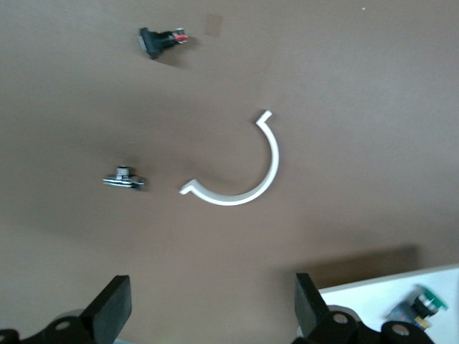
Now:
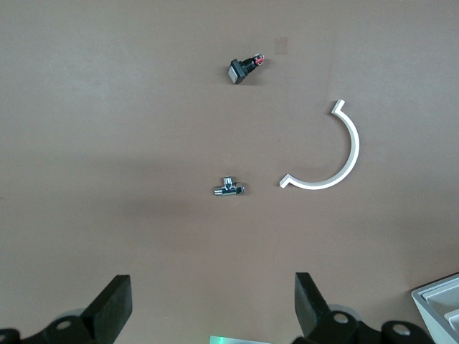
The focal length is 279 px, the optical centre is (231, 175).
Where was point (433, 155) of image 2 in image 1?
[354, 196]
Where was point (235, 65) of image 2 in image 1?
[145, 36]
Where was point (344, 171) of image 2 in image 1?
[256, 191]
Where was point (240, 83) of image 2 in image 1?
[156, 59]
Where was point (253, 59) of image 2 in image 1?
[171, 34]
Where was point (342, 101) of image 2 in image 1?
[268, 113]
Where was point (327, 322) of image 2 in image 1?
on the gripper
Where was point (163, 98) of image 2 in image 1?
[58, 52]
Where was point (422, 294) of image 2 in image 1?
hidden
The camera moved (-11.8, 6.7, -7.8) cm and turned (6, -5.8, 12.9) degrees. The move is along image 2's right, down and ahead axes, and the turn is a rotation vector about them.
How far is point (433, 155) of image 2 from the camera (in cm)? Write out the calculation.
In image 1: (354, 196)
Lens distortion: small
Without the rotation = (354, 196) rotated by (-6, 5.8, -12.9) degrees = (396, 194)
Shift in y = 194 - 155 = 39 px
Pixels from centre = 194 - 175 = 19 px
Depth = (focal length * move down - pixels from centre * move ahead) / shift = (279 * 6.7 - 19 * (-7.8)) / 39 = (1869.3 - (-148.2)) / 39 = 2017.5 / 39 = 51.7 cm
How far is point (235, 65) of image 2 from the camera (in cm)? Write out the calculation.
In image 1: (145, 36)
Lens distortion: small
Without the rotation = (145, 36) rotated by (-6, 5.8, -12.9) degrees = (154, 92)
Shift in x = 154 - 235 = -81 px
Pixels from centre = 154 - 231 = -77 px
Depth = (focal length * move right - pixels from centre * move ahead) / shift = (279 * (-11.8) - (-77) * (-7.8)) / (-81) = (-3292.2 - 600.6) / (-81) = -3892.8 / (-81) = 48.1 cm
